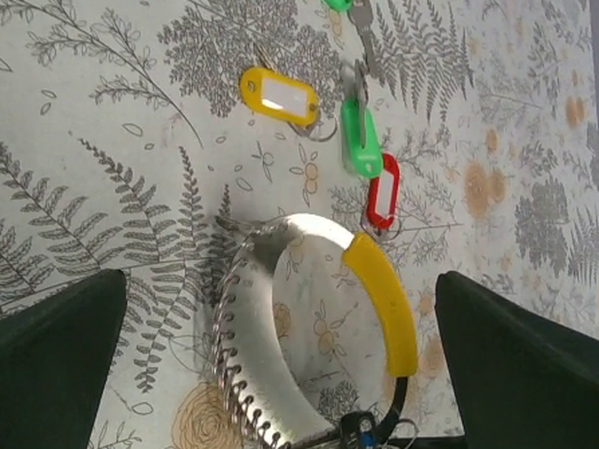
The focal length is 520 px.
[request] What's the spatial distance between point x=371, y=103 and point x=173, y=149, in m? Answer in JSON.
[reply] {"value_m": 0.149}
[request] What's the distance from my viewpoint to point x=173, y=149, in m? Answer in JSON.
[reply] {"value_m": 0.215}
[request] how far apart point x=390, y=39 and point x=22, y=152
[m] Answer in JSON.
[reply] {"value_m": 0.246}
